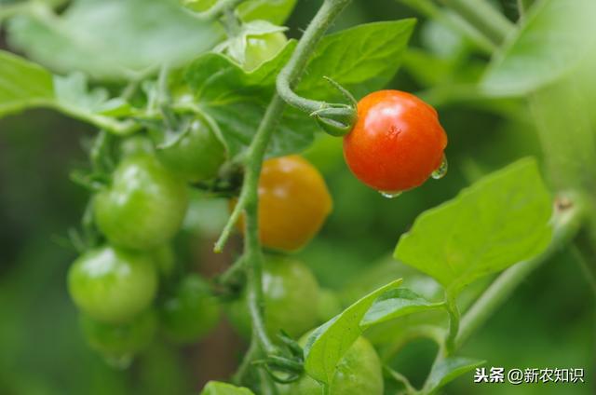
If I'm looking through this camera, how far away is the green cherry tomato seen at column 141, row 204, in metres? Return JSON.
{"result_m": 0.383}

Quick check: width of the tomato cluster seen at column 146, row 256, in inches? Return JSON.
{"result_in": 3.1}

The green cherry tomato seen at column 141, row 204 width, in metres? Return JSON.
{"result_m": 0.026}

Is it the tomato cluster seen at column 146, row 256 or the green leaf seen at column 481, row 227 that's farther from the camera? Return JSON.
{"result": "tomato cluster"}

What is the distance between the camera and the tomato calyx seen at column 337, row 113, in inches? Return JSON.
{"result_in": 12.7}

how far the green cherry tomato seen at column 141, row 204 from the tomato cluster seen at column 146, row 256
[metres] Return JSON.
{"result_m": 0.036}

